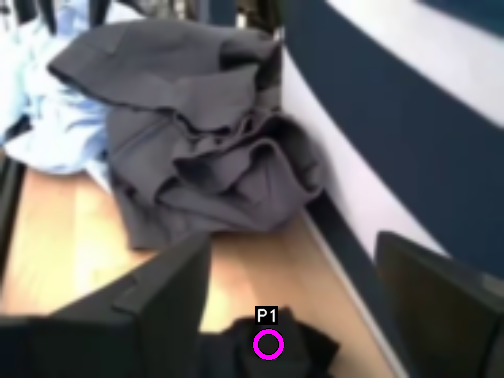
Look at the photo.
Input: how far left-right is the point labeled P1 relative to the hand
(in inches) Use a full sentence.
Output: To be in line with the point labeled P1, the fingertips should slide 0.4 inches left.
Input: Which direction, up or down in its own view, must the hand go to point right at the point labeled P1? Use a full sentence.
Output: To face the point labeled P1 head-on, the arm should shift in its camera frame down.
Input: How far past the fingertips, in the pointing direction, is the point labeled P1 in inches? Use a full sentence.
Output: Projected onto the approach axis, the distance from the fingertips to the point labeled P1 comes to 3.3 inches.
